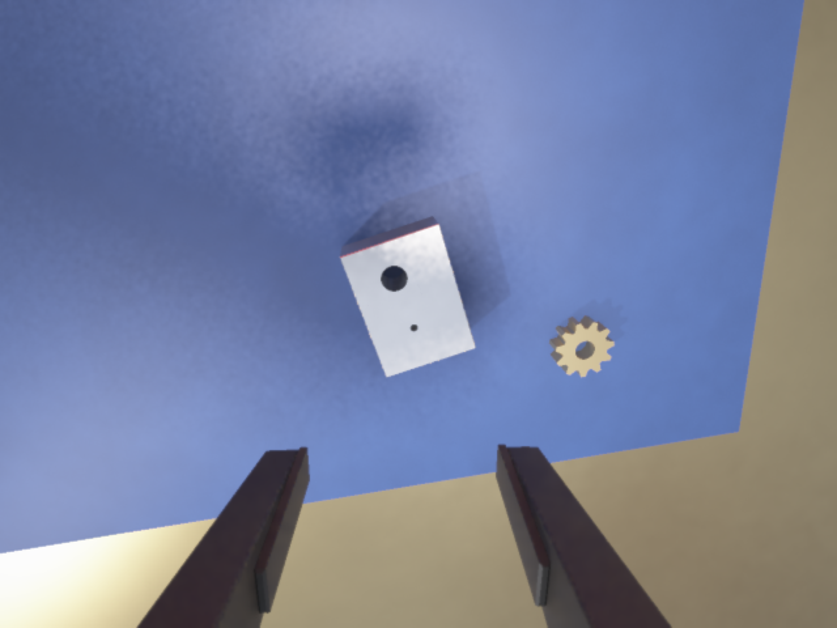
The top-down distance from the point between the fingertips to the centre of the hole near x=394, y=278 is 0.2 inches.
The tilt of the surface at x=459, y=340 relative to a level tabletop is 0°.
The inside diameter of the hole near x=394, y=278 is 0.5 inches.
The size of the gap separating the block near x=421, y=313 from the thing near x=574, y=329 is 2.0 inches.
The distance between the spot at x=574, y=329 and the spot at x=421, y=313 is 3.7 inches.
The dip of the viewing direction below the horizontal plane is 69°.
